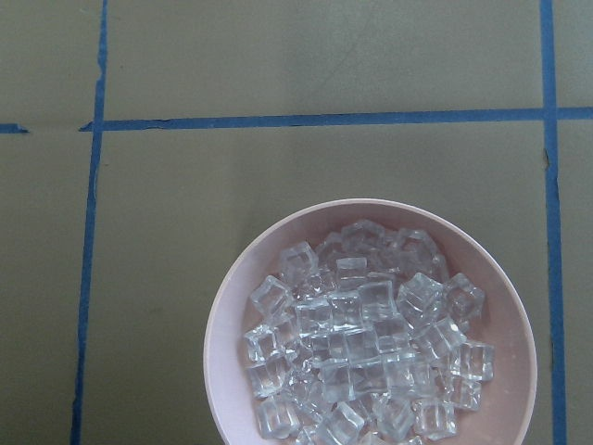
Depth reading at the spot at pixel <57, 208>? (Unit: cm) Roughly is fine. Leave out the unit.
Answer: 41
Next, the distance between the spot at pixel <231, 290> and the spot at pixel <498, 307>. (Unit: cm) Roughly is fine. Leave out the unit.
Answer: 18
For this image, determine the depth of the spot at pixel <158, 383>. (Unit: cm) Roughly is fine. Leave out the unit.
Answer: 38
Does the camera see the spot at pixel <66, 118> at a greater distance than the spot at pixel <498, 307>? True or false?
Answer: True.
